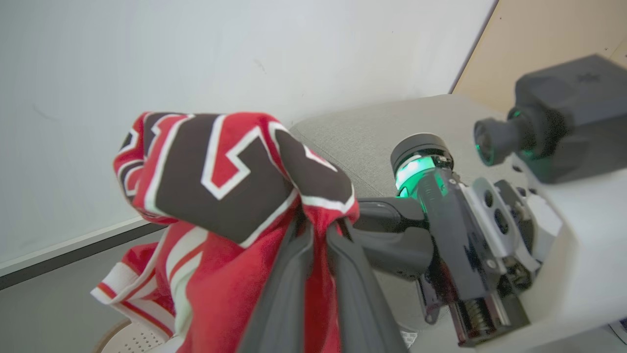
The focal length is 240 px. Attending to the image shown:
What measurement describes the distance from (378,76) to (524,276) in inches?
39.91

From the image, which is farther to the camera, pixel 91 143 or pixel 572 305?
pixel 91 143

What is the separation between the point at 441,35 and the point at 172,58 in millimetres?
1179

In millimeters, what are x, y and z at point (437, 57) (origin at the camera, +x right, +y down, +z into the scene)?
(623, -658, 1191)

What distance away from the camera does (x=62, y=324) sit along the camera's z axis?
466 millimetres

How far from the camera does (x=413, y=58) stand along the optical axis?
105.1 centimetres

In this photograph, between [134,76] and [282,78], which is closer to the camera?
[134,76]

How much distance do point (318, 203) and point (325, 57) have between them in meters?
0.755

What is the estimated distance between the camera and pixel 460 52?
1.344 m

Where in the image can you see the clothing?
(225, 181)

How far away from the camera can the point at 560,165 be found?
0.073m

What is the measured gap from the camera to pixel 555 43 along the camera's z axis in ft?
3.549

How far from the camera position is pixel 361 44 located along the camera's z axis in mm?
796

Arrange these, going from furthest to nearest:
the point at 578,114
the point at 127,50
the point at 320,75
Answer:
the point at 320,75
the point at 127,50
the point at 578,114

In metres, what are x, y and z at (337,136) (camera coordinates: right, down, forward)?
(0.057, -0.123, 0.580)

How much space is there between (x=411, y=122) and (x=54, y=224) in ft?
2.962

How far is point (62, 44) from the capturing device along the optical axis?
35.6 cm

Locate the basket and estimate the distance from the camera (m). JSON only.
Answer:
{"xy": [130, 339], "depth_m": 0.372}

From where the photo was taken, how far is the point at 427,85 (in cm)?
130.0
